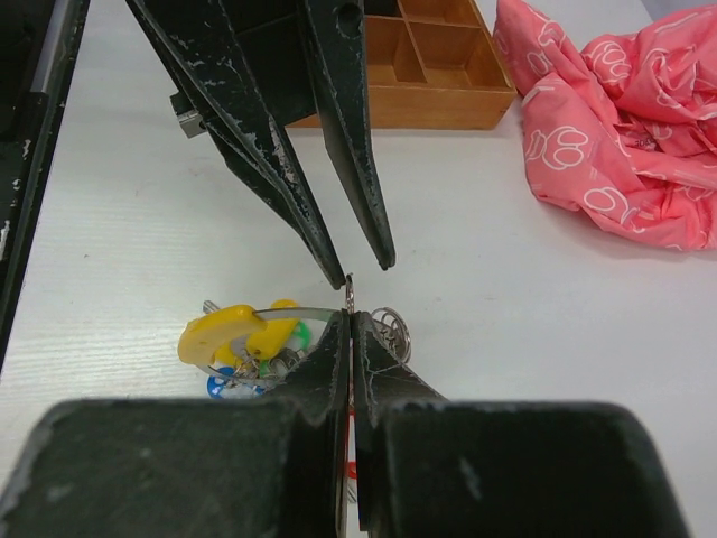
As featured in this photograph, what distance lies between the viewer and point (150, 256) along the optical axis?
298 mm

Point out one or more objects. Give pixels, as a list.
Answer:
- yellow tag [225, 330]
- thin silver keyring [350, 294]

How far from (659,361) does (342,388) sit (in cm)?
37.3

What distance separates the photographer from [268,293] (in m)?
0.305

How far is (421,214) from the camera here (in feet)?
1.203

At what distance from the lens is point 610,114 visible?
41.8 cm

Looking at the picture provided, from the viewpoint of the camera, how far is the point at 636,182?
40.5cm

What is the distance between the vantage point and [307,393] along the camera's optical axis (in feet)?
0.263

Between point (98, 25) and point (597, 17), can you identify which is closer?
point (98, 25)

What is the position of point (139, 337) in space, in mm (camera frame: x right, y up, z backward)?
(-137, -42, -273)

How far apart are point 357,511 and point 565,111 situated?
1.338ft

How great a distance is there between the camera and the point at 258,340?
260 mm

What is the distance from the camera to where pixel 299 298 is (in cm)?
30.9

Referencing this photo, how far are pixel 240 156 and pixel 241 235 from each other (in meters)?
0.156

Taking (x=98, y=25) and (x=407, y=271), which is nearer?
(x=407, y=271)

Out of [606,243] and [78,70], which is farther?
[606,243]

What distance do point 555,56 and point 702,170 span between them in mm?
169

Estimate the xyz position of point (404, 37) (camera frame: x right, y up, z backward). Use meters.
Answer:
(0.043, 0.215, -0.401)
